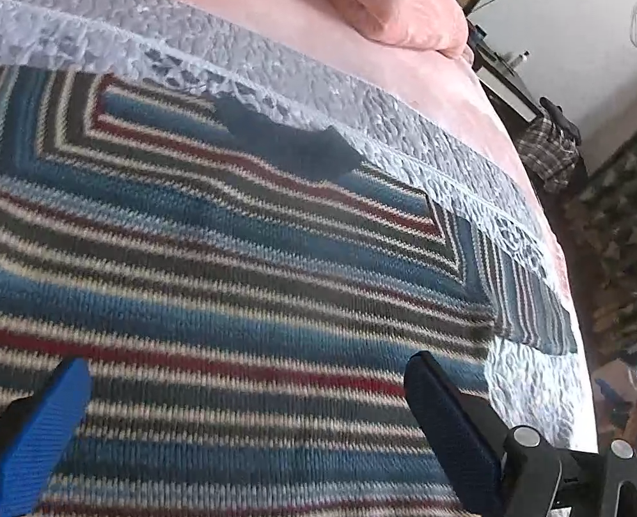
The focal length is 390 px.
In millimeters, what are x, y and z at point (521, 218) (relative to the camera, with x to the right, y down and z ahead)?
(423, -75, 732)

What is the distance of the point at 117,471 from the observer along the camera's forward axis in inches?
7.46

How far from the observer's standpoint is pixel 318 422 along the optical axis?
0.28 meters

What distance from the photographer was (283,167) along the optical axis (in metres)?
0.39

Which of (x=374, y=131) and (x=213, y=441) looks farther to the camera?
(x=374, y=131)

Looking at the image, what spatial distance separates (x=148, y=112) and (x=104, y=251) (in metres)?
0.15

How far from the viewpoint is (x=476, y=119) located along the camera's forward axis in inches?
34.68

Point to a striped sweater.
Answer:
(196, 294)

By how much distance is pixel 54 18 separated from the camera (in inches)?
12.74

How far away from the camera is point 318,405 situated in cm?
28.5

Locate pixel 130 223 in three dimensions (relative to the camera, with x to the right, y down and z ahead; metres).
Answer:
(-0.139, -0.026, 0.268)

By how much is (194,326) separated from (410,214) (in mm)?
304

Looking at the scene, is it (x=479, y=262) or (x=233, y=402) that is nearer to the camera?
(x=233, y=402)

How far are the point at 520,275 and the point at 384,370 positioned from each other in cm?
38.7

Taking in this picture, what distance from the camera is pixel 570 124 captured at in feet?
6.17

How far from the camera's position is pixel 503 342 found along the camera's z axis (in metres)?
0.48

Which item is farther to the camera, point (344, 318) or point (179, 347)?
point (344, 318)

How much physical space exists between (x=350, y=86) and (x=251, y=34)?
0.17 metres
